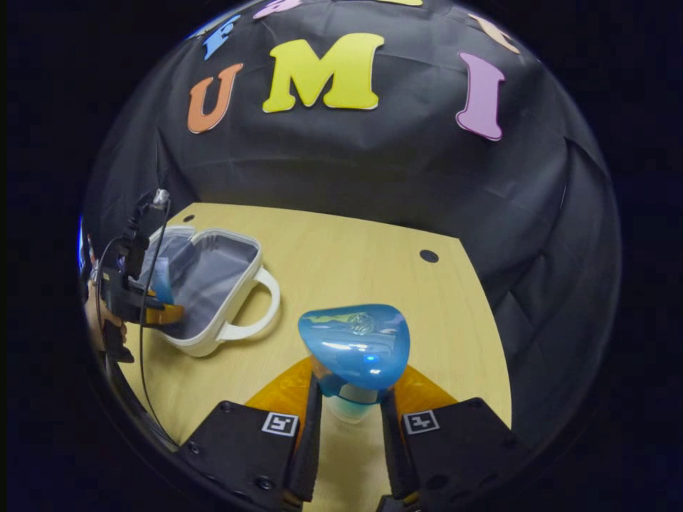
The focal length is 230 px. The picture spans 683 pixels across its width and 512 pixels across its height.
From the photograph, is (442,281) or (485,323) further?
(442,281)

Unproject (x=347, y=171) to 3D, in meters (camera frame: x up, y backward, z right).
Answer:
(0.292, -0.670, 0.018)

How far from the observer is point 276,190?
750mm

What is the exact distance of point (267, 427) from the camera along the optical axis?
0.185 ft

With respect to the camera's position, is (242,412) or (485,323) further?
(485,323)

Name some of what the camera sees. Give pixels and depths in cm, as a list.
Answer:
- blue bottle [356,345]: 7.9 cm

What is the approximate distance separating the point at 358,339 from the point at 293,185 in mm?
734

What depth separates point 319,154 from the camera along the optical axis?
647 mm

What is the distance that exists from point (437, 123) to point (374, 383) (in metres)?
0.70

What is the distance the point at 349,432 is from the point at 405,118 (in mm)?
789

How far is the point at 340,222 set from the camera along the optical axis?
0.74 metres

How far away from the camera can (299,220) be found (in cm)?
73.5

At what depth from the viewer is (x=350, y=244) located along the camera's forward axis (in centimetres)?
63.0

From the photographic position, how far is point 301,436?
0.187 ft

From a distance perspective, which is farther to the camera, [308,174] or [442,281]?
[308,174]

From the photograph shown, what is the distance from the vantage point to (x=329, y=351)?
79 millimetres

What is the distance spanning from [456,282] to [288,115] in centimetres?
71.2

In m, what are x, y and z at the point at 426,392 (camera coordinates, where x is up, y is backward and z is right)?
(-0.070, -0.085, 0.040)
